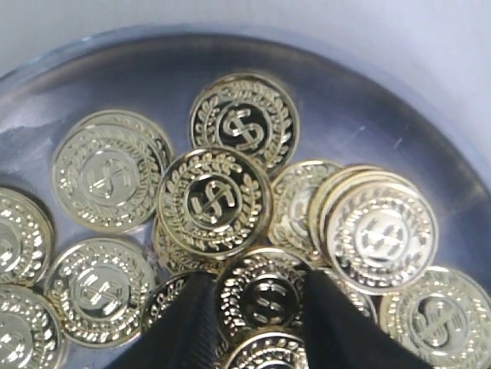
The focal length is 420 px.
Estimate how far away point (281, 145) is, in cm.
12.7
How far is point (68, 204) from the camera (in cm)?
12.7
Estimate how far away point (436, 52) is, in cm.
13.8
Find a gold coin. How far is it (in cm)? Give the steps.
Location: (214, 204)
Edges: (161, 192), (270, 212)
Size in pixels = sqrt((270 - 161)^2 + (212 - 192)^2) = 111 px
Real size: about 3.3 cm
Depth = focal length * real size / size in pixels = 420 * 3.3 / 111 = 12.5 cm
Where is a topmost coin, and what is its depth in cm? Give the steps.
Location: (242, 112)
Edges: (196, 99), (297, 137)
Size in pixels = sqrt((297 - 196)^2 + (137 - 99)^2) = 108 px
Real size: about 3.3 cm
Depth = focal length * real size / size in pixels = 420 * 3.3 / 108 = 12.8 cm
